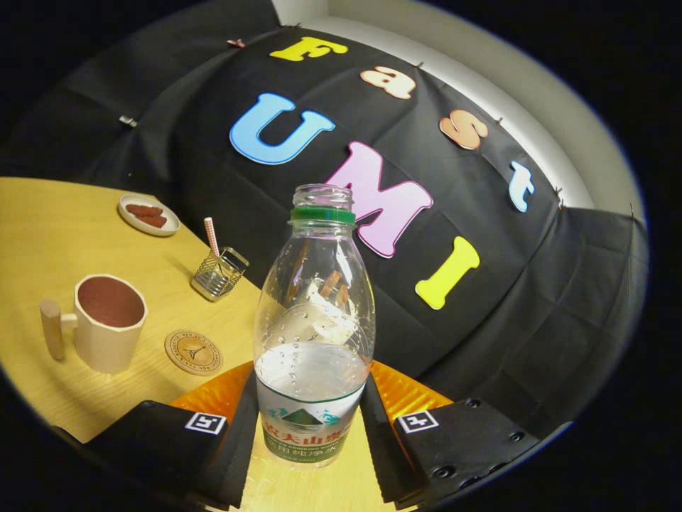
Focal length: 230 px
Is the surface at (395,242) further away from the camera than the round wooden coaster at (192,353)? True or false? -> True
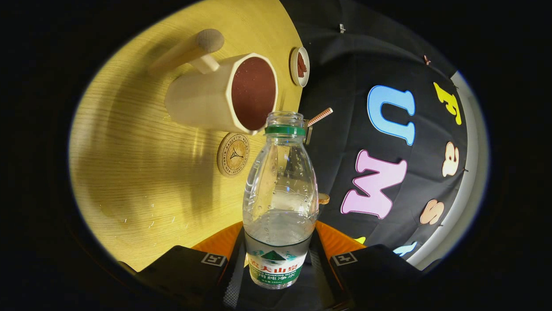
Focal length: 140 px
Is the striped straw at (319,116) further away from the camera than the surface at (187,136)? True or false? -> True
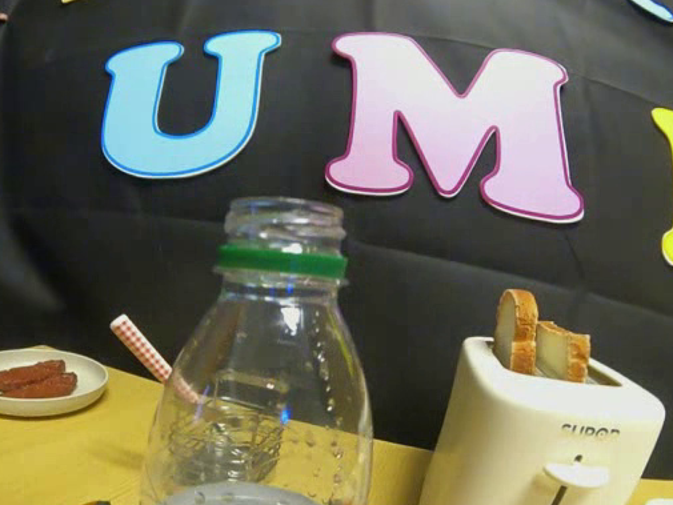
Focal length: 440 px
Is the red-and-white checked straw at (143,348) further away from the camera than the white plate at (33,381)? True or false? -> False
